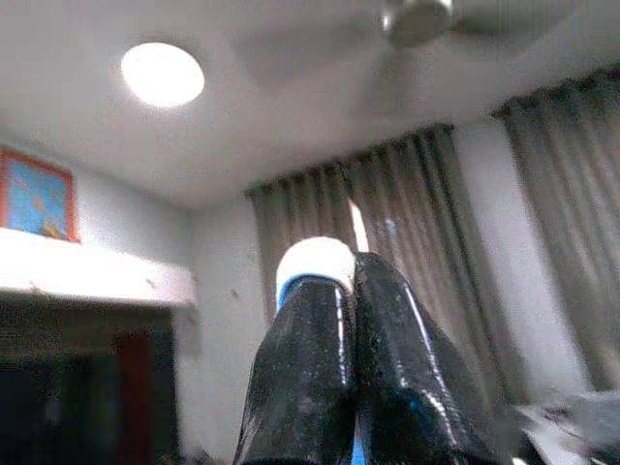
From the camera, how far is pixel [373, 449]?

0.06 meters

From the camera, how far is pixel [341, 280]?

0.08 meters

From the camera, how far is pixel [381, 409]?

0.06 meters

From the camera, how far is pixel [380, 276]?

0.08 meters

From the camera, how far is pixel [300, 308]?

0.07 meters

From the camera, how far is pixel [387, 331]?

0.06 meters

